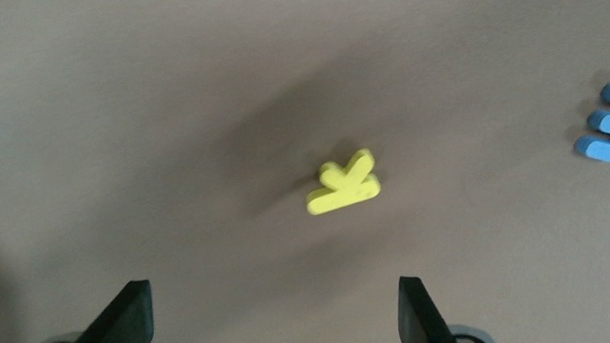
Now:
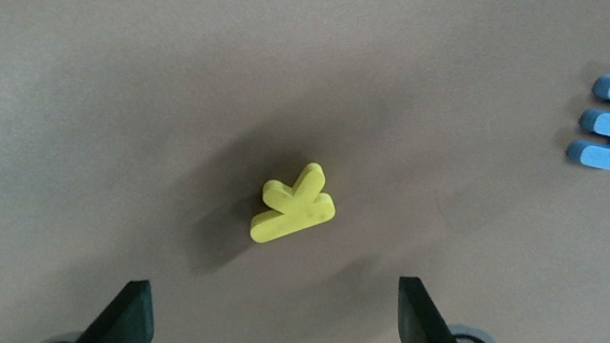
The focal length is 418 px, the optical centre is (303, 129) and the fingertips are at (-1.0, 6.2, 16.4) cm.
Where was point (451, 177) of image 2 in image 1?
[474, 163]
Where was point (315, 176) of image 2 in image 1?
[366, 160]
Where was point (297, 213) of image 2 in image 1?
[348, 190]
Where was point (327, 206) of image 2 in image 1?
[373, 186]
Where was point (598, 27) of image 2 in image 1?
out of view
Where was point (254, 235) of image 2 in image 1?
[310, 207]
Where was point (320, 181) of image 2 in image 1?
[369, 164]
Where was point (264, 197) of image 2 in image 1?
[321, 176]
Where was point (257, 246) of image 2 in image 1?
[312, 216]
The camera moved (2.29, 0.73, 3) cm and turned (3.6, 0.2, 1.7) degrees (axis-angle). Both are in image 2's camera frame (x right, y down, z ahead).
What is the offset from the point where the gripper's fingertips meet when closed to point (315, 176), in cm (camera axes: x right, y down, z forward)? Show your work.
In image 1: (366, 160)
Lens distortion: small
Without the rotation = (366, 160) rotated by (-3.6, -0.2, -1.7) degrees = (366, 185)
Shift in x = 366 - 315 = 51 px
Pixels from centre = 366 - 303 = 63 px
Depth = (focal length * move right - pixels from centre * move ahead) / shift = (418 * 2.29 - 63 * 3) / 51 = (957.22 - 189) / 51 = 768.22 / 51 = 15.1 cm
Right of the camera = (x - centre x) * depth / focal length = (315 - 303) * 15.1 / 418 = 0.4 cm
Down from the camera = (y - centre y) * depth / focal length = (176 - 129) * 15.1 / 418 = 1.7 cm
Offset = (right, down, depth) - fingertips = (0.4, 1.7, 15.1) - (-1.0, 6.2, 16.4) = (1.4, -4.5, -1.3) cm
If I closed now, would that point be between the fingertips? no
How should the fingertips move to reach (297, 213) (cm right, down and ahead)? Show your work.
In image 1: (348, 190)
Lens distortion: small
Without the rotation = (348, 190) rotated by (-3.6, -0.2, -1.7) degrees = (349, 216)
Shift in x = 349 - 297 = 52 px
Pixels from centre = 349 - 303 = 46 px
Depth = (focal length * move right - pixels from centre * move ahead) / shift = (418 * 2.29 - 46 * 3) / 52 = (957.22 - 138) / 52 = 819.22 / 52 = 15.8 cm
Right of the camera = (x - centre x) * depth / focal length = (297 - 303) * 15.8 / 418 = -0.2 cm
Down from the camera = (y - centre y) * depth / focal length = (213 - 129) * 15.8 / 418 = 3.2 cm
Offset = (right, down, depth) - fingertips = (-0.2, 3.2, 15.8) - (-1.0, 6.2, 16.4) = (0.8, -3.0, -0.6) cm
If I closed now, would that point be between the fingertips? no
